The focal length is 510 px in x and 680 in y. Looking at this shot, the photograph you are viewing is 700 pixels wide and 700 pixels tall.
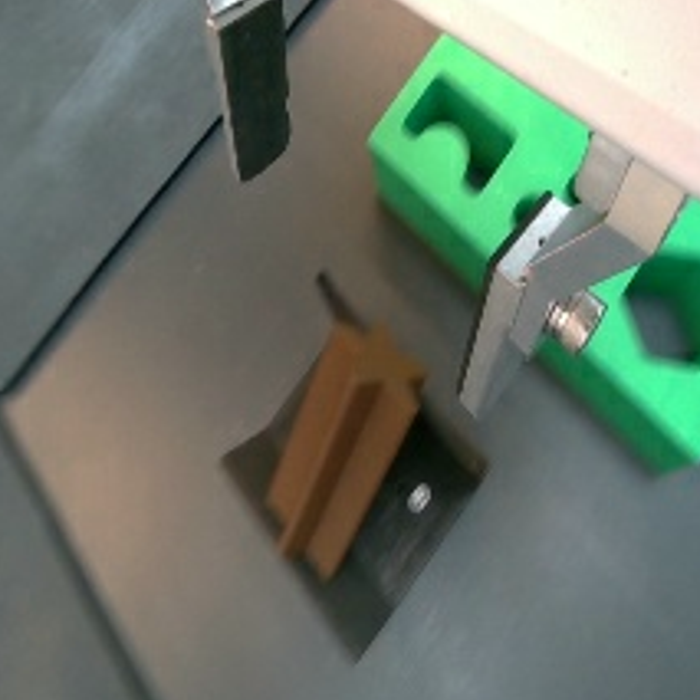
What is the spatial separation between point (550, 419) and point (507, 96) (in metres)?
0.151

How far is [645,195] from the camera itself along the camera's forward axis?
93 mm

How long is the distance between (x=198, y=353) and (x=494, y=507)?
0.714 ft

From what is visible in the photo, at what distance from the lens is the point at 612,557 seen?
0.299 m

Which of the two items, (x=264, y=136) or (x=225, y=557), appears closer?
(x=264, y=136)

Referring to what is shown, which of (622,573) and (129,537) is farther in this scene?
(129,537)

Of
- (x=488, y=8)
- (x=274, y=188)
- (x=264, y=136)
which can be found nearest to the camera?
(x=488, y=8)

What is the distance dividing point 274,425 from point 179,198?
0.163 metres

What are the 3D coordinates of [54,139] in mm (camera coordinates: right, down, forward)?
(-216, -115, 365)

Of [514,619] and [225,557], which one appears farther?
[225,557]

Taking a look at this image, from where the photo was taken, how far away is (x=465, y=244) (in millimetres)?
314

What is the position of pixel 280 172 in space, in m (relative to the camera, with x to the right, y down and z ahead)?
(-0.053, -0.101, 0.390)

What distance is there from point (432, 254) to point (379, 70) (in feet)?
0.401

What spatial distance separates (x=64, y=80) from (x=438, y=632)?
14.93 inches

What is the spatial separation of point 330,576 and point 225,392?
0.125m

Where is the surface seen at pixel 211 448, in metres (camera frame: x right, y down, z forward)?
(-0.096, 0.051, 0.354)

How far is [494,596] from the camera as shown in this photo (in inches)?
12.02

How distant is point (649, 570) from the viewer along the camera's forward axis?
29.5 cm

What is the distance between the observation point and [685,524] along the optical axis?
29.6 centimetres

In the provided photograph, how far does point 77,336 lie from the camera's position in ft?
1.281

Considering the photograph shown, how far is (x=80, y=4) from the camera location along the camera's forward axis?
356 millimetres

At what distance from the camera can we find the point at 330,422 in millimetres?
270

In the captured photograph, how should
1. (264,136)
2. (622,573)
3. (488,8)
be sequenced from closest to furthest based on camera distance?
(488,8) < (264,136) < (622,573)
